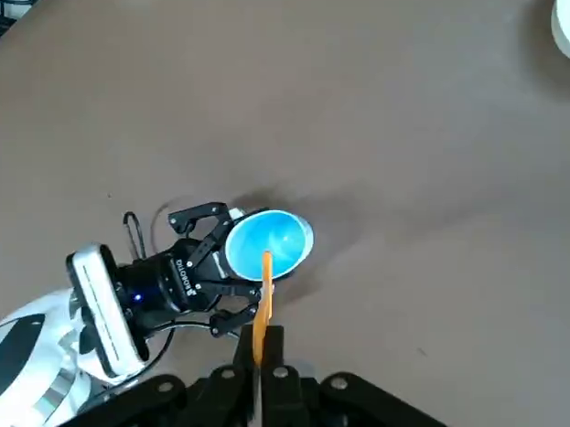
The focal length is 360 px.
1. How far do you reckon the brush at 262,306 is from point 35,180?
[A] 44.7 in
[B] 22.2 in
[B]
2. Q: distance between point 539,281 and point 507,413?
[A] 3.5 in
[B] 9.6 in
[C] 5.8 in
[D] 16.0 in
[C]
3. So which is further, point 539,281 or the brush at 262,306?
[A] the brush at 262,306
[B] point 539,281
[B]
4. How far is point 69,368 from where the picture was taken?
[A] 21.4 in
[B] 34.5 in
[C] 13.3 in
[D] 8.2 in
[C]
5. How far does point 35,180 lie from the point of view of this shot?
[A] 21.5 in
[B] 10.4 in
[A]
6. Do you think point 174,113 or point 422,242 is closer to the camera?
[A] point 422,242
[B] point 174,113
[A]
